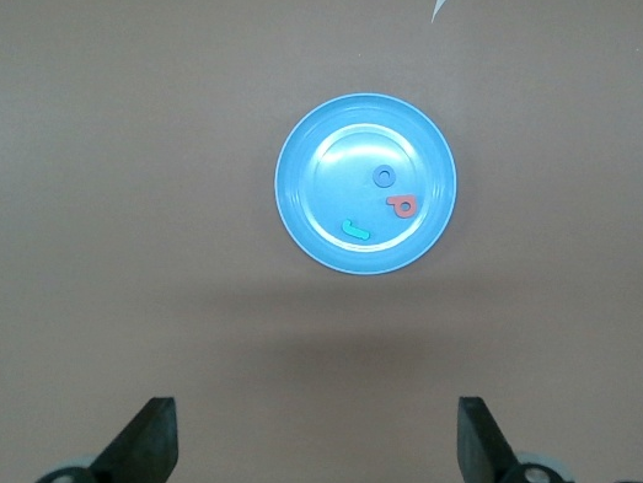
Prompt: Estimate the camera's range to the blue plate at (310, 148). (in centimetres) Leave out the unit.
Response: 53.2

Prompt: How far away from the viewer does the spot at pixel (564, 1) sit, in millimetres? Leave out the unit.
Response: 501

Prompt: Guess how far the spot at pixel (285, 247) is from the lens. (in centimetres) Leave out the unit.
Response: 55.5

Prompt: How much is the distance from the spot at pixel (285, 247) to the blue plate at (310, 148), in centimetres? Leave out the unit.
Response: 11.7

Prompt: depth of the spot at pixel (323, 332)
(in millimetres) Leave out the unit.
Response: 562

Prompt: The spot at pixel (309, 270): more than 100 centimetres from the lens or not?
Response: no

